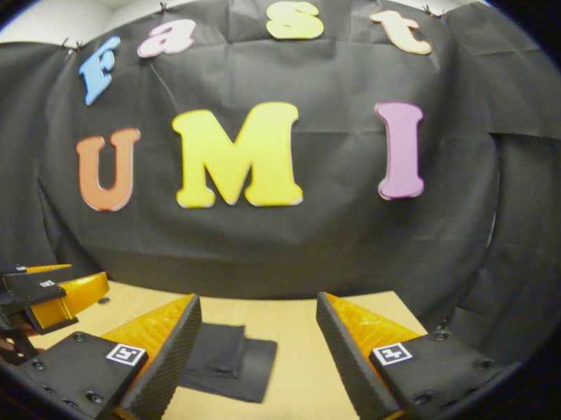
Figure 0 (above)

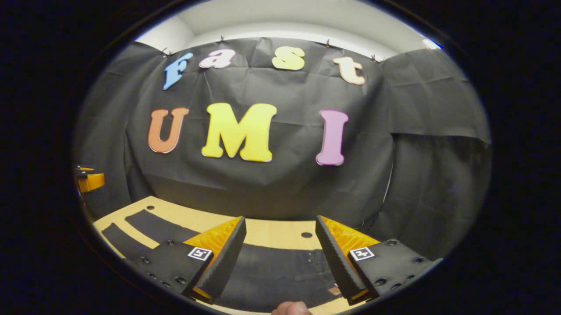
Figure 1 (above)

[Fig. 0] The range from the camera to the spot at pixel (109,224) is 0.609 metres.
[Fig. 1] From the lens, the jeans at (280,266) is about 0.336 metres away.
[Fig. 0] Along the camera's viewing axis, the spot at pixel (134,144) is 0.584 metres out.
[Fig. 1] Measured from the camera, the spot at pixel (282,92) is 0.651 metres away.
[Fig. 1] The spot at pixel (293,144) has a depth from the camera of 0.668 metres.
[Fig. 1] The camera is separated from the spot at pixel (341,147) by 0.679 metres.
